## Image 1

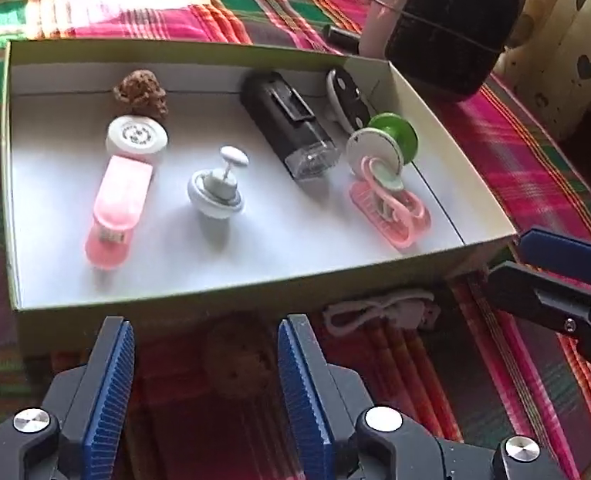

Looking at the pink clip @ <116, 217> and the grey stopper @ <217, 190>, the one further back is the grey stopper.
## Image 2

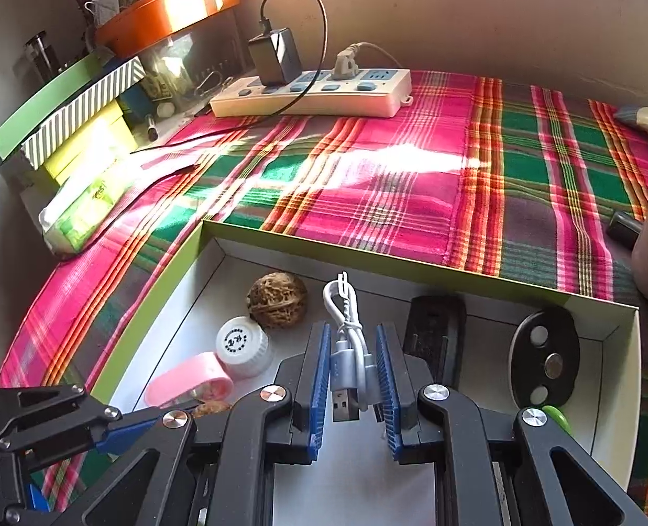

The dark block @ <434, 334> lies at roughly 13 cm from the camera.
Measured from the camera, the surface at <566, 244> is 15 cm away.
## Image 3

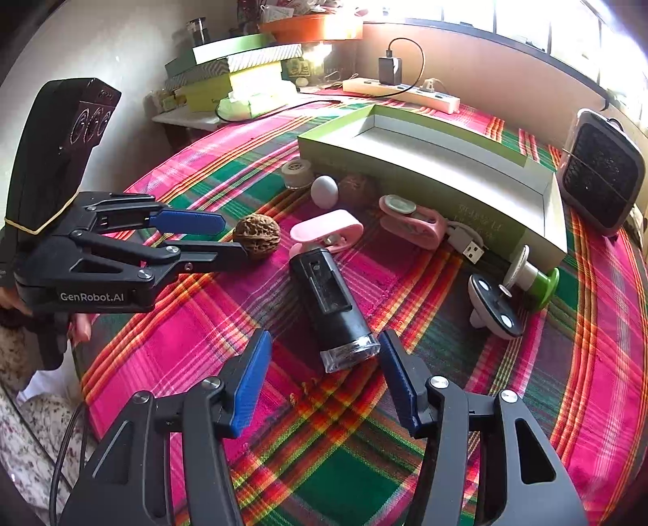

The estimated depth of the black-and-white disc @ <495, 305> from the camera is 11 cm.
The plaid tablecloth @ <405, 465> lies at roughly 8 cm from the camera.
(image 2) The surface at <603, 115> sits 22 cm from the camera.
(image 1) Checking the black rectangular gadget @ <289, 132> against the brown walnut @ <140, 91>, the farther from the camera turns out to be the black rectangular gadget.
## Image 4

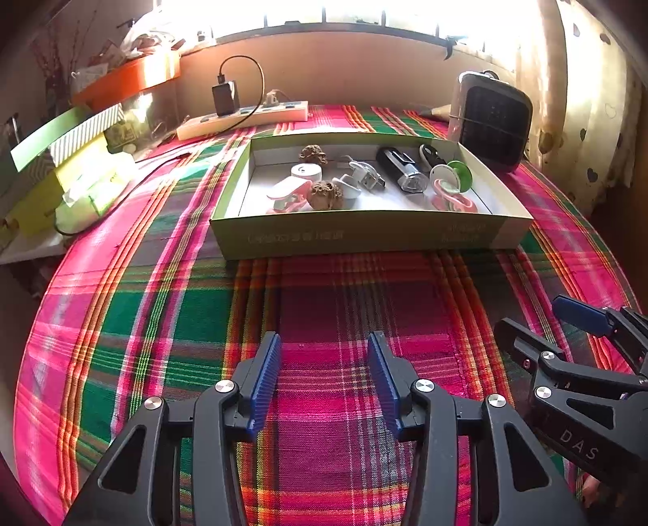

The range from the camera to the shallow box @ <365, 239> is 15 cm.
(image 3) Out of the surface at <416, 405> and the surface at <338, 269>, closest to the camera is the surface at <416, 405>.
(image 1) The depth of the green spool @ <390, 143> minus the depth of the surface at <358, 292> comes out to 5 cm.
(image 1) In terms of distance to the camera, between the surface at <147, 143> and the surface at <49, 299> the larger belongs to the surface at <147, 143>.
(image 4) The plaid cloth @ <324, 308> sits 14 cm from the camera.
